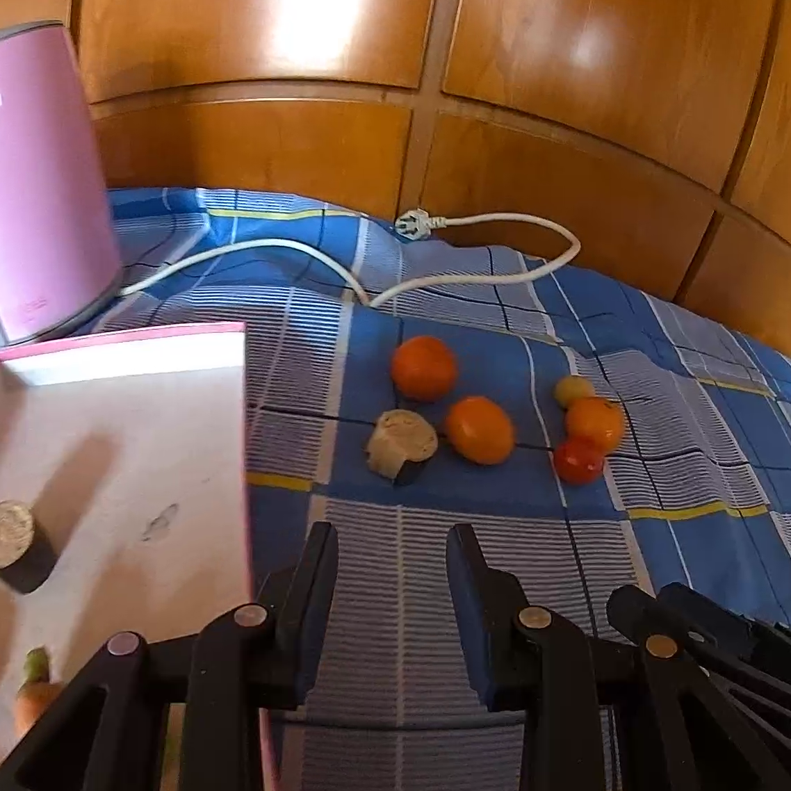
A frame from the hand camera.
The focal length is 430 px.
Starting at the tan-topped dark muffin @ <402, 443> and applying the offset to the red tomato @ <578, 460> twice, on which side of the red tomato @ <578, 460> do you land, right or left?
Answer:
right
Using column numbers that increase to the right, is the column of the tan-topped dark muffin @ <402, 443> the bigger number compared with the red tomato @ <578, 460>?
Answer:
no
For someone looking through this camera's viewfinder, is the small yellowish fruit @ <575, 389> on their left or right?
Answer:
right
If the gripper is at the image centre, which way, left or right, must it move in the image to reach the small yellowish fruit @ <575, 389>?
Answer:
right
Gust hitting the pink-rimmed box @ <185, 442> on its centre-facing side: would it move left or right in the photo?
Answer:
left
